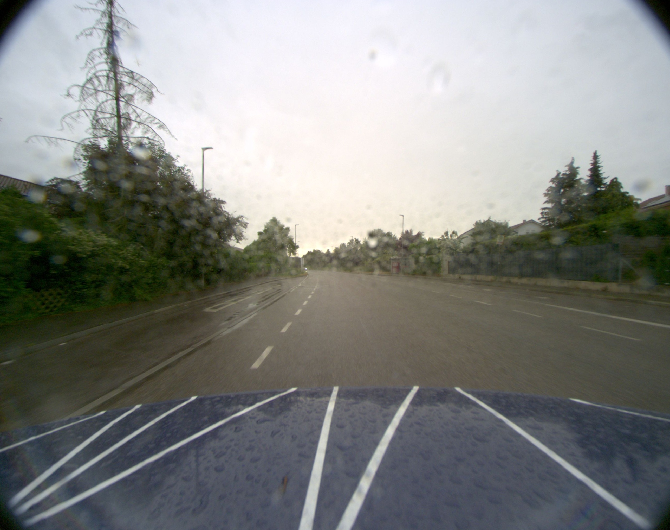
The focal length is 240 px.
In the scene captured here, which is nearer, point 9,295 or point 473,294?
point 9,295

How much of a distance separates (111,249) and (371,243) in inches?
2741

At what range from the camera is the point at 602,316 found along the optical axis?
669cm

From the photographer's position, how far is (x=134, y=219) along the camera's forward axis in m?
10.5

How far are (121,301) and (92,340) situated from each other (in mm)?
4031

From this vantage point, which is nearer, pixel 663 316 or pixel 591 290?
pixel 663 316

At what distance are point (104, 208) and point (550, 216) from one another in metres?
31.3

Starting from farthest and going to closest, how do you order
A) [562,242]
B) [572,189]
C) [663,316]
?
[572,189], [562,242], [663,316]

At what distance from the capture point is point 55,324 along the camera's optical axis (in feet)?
19.8

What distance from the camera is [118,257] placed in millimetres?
8177

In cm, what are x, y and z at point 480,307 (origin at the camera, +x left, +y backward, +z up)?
(-543, -873, -157)

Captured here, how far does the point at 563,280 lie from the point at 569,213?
38.0 ft

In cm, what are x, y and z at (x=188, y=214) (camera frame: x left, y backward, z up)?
(701, -1141, 239)

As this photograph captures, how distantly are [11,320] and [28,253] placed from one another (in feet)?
7.37

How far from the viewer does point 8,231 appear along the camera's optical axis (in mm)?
5838

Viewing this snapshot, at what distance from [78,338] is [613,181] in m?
44.5

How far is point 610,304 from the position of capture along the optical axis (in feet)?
27.1

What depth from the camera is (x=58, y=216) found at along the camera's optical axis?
10.5 meters

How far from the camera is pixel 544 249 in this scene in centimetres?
1331

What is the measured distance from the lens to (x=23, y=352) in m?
4.23

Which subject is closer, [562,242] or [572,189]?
[562,242]

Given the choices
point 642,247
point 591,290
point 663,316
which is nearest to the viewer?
point 663,316

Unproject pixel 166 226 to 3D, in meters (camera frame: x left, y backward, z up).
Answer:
(8.16, -11.54, 1.84)
